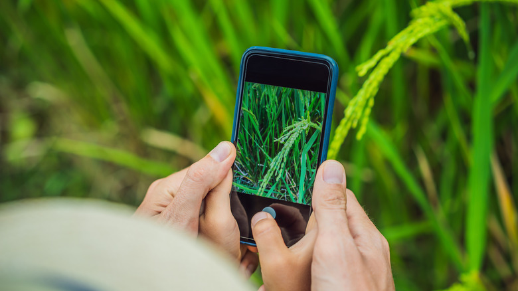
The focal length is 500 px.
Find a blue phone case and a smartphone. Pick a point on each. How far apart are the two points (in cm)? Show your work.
Blue phone case: pixel (291, 52), depth ≈ 39.2 cm
Smartphone: pixel (280, 136), depth ≈ 39.8 cm
Offset in the image plane ≈ 6.7 cm
Depth offset = 39.8 - 39.2 = 0.6 cm
Straight-line distance = √(offset in the image plane² + depth offset²) = √(6.7² + 0.6²) = 6.7 cm
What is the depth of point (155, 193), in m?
0.437
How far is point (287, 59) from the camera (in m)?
0.396
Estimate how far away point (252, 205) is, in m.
0.409
